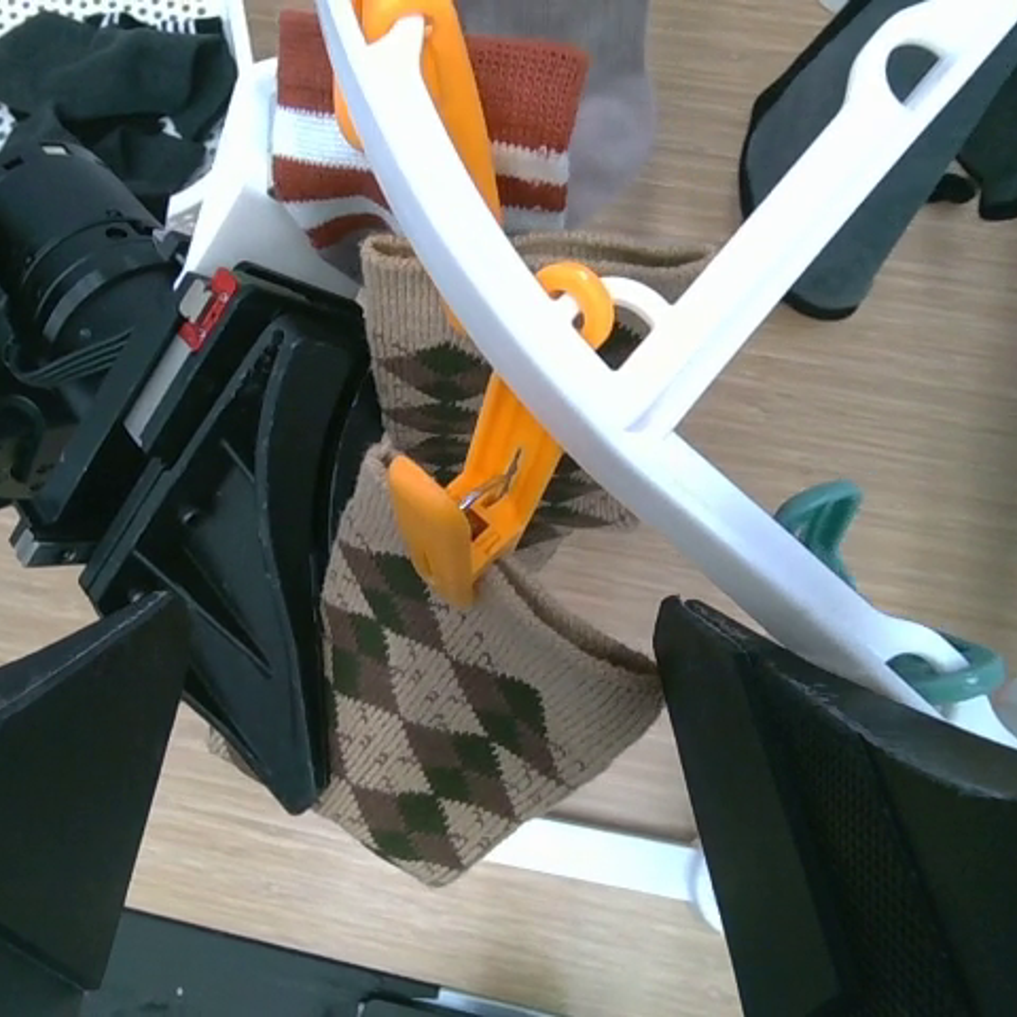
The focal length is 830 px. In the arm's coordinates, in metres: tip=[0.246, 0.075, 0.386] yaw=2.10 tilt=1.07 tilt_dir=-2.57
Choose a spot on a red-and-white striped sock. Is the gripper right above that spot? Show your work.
Red-and-white striped sock: at (528, 79)
Going straight down, the gripper lands at: (430, 616)
Gap right in the picture ≈ 0.020 m
Gap up in the picture ≈ 0.091 m
Picture right, in the arm's axes = (cos(yaw), sin(yaw)) = (cos(2.10), sin(2.10)) = (-0.505, 0.863)
Picture up, in the arm's axes = (-sin(yaw), cos(yaw)) = (-0.863, -0.505)
Move = gap right × picture right + gap up × picture up = 0.020 × (-0.505, 0.863) + 0.091 × (-0.863, -0.505) = (-0.089, -0.029) m
New position = tip + move = (0.246, 0.075) + (-0.089, -0.029) = (0.157, 0.046) m
Distance to move = √((-0.089)² + (-0.029)²) = 0.094 m
Lined up (within 0.02 m)? 0.094 ≥ 0.02, so no
